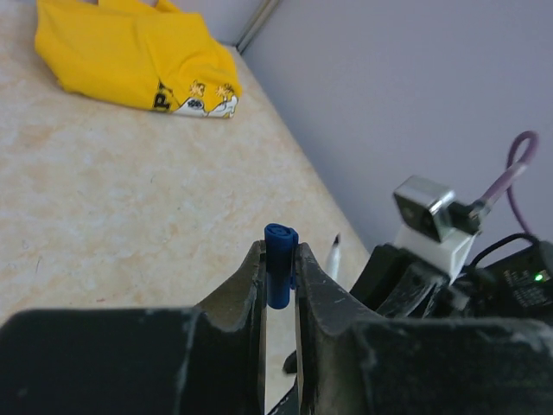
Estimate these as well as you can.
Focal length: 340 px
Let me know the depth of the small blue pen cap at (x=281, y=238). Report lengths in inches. approx. 5.4 in
